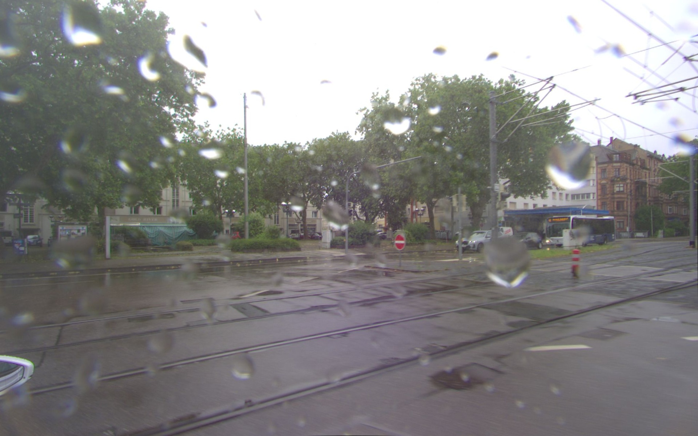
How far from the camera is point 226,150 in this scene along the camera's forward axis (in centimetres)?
5318

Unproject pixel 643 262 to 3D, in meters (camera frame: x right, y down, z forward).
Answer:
(13.47, 1.65, 16.36)

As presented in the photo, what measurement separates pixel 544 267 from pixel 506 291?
6.82m

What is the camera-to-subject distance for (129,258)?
20625 millimetres

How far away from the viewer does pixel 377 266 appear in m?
14.4

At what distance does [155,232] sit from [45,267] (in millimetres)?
25858

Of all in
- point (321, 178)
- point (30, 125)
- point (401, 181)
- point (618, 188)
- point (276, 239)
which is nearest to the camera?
point (30, 125)

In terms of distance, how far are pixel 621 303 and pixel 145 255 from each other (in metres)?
24.9

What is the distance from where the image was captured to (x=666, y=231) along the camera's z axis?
72086 millimetres

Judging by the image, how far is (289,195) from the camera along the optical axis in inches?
2818

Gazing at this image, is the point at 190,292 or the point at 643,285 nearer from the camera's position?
the point at 190,292

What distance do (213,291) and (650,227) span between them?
87873 mm

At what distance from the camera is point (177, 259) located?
2006 cm

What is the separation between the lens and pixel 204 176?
6294 cm

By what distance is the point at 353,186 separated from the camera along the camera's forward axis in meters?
72.0

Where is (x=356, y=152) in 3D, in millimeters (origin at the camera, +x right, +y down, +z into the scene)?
(1119, -11846, 61278)

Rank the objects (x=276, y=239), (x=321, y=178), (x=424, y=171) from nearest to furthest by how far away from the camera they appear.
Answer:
(x=276, y=239) < (x=424, y=171) < (x=321, y=178)

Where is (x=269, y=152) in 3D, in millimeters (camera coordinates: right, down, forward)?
(-13822, -12005, 61526)

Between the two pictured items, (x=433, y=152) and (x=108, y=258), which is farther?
(x=433, y=152)

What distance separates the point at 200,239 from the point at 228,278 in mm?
30174

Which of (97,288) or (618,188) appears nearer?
(97,288)

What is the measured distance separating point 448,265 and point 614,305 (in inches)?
300

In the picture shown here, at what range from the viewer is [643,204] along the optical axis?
73583 millimetres
